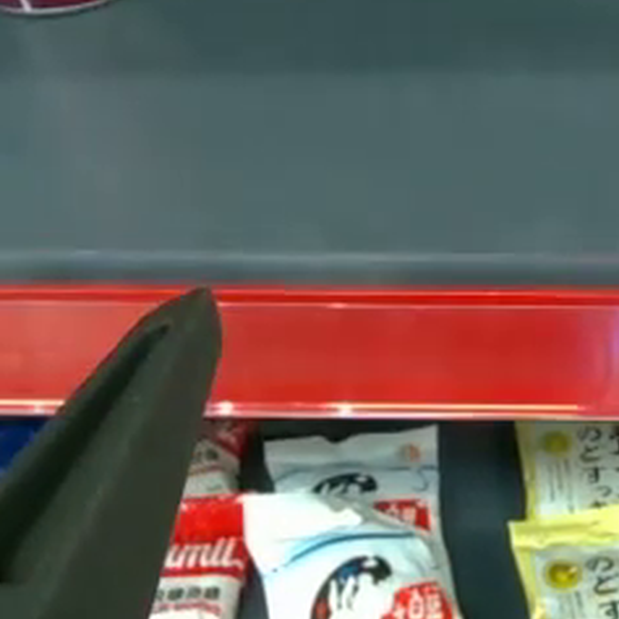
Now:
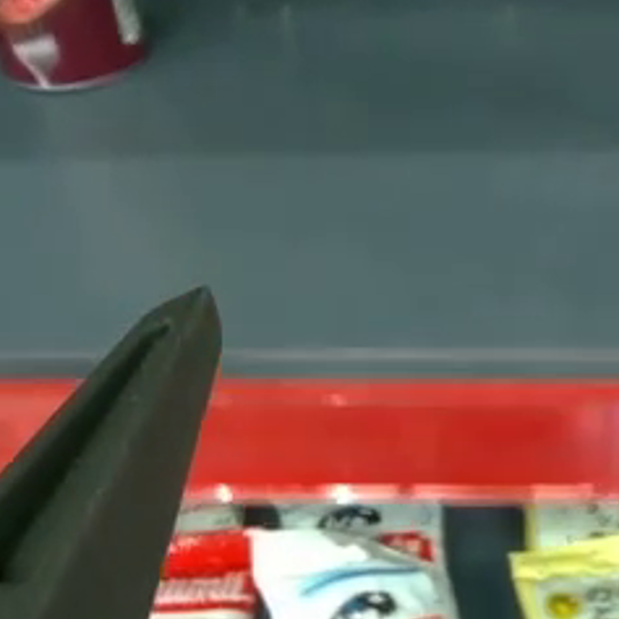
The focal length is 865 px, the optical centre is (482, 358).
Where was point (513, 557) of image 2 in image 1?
[512, 526]
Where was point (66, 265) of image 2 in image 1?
[43, 175]
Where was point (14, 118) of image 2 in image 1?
out of view
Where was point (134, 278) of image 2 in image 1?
[114, 187]
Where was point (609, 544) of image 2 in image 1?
[611, 514]
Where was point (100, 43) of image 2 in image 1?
out of view
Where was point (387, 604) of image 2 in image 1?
[382, 569]
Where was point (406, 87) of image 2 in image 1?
[403, 13]
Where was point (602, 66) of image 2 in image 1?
out of view
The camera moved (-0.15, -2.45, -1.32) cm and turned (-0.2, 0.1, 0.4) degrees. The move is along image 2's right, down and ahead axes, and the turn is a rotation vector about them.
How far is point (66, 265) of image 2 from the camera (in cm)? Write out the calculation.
Match in image 1: (43, 175)
Lens distortion: small
Without the rotation = (43, 175) rotated by (0.2, -0.1, -0.4) degrees = (39, 175)
Shift in y = 175 - 265 = -90 px
Pixels from centre = 175 - 358 = -183 px
Depth = (focal length * move down - pixels from centre * move ahead) / shift = (865 * (-2.45) - (-183) * (-1.32)) / (-90) = (-2119.25 - 241.56) / (-90) = -2360.81 / (-90) = 26.2 cm
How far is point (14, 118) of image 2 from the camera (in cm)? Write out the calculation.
Match in image 1: out of view, so can't triangulate
Depth by eye: about 32.0 cm
